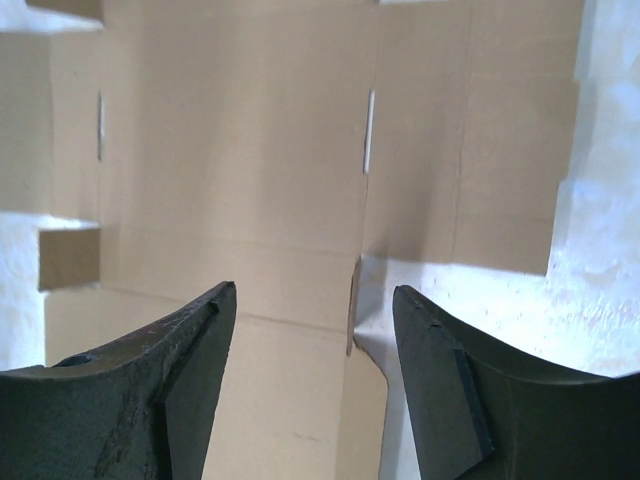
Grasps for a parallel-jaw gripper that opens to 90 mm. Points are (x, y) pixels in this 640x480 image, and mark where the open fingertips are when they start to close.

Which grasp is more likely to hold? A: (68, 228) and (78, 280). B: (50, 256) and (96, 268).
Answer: B

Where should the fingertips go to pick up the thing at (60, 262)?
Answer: [[70, 302], [76, 213]]

